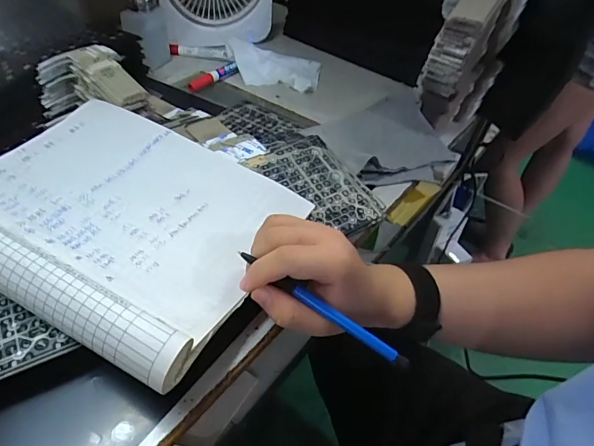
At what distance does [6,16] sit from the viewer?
503 mm

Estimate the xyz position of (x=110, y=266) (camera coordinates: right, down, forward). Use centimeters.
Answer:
(-14.6, 3.4, 29.8)

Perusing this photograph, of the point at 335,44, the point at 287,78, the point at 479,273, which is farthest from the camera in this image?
the point at 335,44

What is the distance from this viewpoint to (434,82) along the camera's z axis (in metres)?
0.547

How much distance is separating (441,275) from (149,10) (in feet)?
1.849

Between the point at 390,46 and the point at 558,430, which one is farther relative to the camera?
the point at 390,46

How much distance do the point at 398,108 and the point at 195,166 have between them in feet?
1.048

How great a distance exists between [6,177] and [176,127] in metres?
0.206

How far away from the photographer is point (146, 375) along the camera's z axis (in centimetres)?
23.1

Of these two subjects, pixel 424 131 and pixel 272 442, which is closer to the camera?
pixel 424 131

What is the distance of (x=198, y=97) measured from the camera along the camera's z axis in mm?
593

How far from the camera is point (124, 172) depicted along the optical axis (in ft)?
1.260

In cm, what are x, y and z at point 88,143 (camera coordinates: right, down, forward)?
(-22.3, -8.5, 40.7)

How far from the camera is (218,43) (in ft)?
2.405

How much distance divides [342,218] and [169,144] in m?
0.197

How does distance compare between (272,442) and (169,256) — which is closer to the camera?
(169,256)

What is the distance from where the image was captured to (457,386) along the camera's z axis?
0.562m

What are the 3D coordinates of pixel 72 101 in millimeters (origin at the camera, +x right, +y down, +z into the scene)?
(-287, -154, 486)

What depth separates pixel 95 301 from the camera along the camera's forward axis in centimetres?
24.6

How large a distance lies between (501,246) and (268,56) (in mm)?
1319

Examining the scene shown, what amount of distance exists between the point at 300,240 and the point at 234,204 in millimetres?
109

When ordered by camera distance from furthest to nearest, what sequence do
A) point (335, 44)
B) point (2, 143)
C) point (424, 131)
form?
1. point (335, 44)
2. point (424, 131)
3. point (2, 143)

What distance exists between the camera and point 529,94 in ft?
2.083
